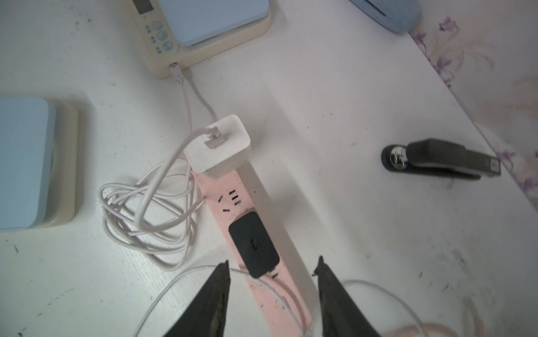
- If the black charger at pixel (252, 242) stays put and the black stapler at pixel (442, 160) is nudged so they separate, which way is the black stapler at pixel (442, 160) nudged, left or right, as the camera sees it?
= right
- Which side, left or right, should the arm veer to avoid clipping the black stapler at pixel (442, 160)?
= left
